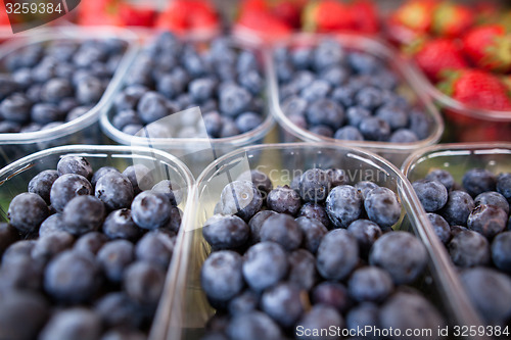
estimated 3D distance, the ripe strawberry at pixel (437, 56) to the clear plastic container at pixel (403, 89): 2.9 cm
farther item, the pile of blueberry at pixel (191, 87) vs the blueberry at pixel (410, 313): the pile of blueberry
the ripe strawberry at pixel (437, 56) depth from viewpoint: 26.9 cm
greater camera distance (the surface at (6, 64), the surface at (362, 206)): the surface at (6, 64)
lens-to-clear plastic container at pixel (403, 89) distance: 27.2 cm
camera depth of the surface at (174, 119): 20.7 cm
